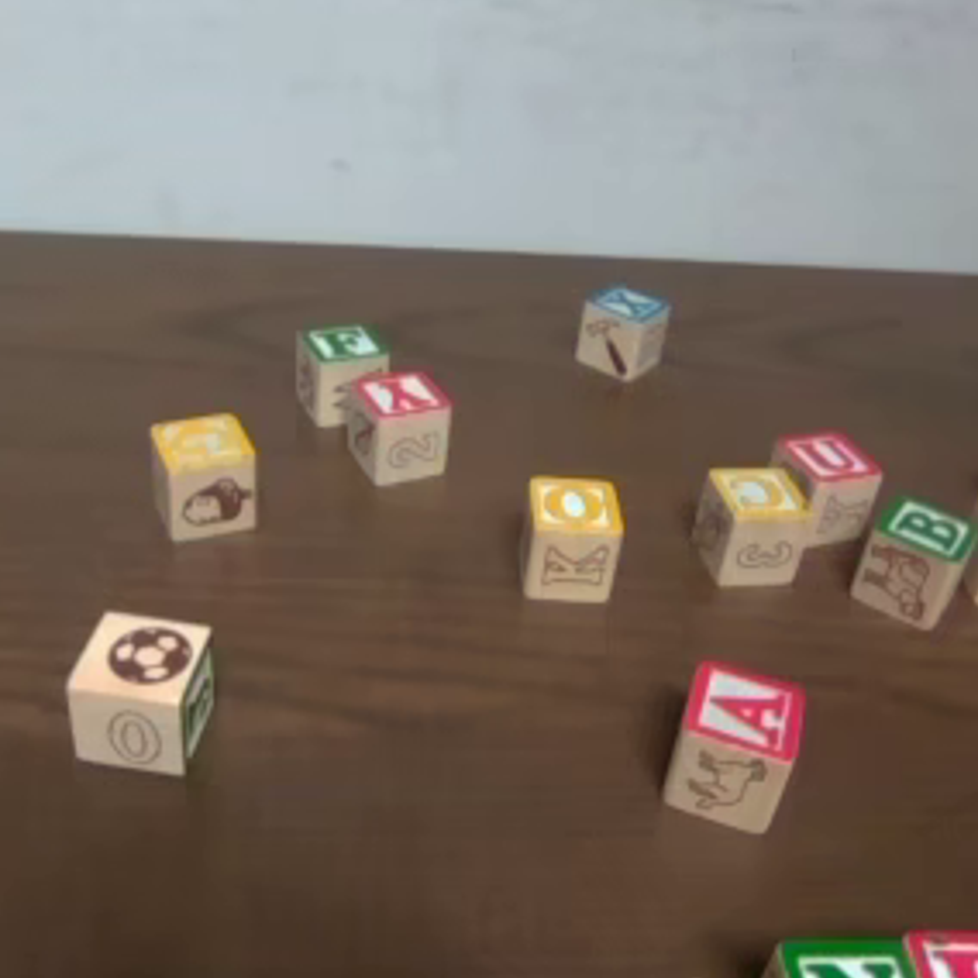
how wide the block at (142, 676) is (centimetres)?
3.6 centimetres
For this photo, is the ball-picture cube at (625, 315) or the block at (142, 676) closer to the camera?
the block
